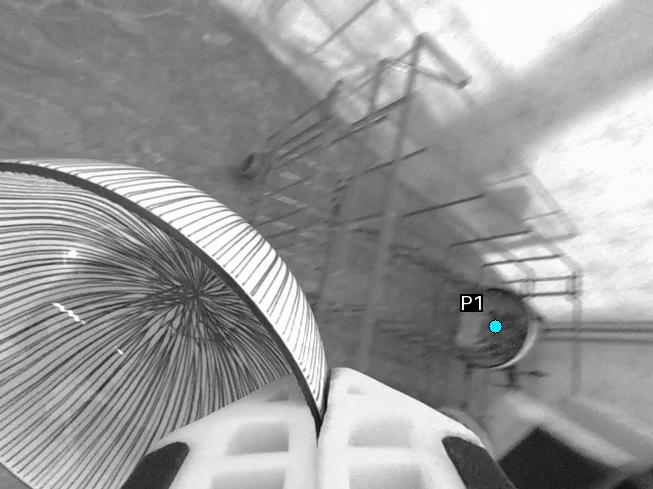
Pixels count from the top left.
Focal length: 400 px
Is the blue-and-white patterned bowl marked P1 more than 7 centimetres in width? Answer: yep
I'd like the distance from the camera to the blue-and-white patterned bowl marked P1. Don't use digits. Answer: fifty-nine centimetres
